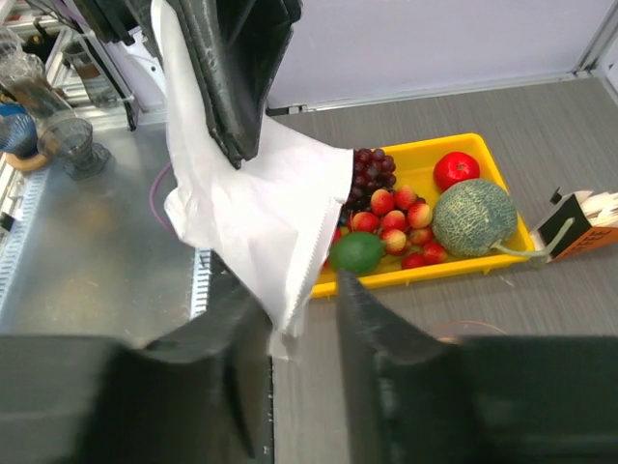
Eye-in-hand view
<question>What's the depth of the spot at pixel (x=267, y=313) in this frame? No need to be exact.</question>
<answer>0.12 m</answer>
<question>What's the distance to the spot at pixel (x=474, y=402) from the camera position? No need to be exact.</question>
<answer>0.03 m</answer>
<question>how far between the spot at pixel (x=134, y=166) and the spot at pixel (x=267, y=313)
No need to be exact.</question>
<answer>0.76 m</answer>
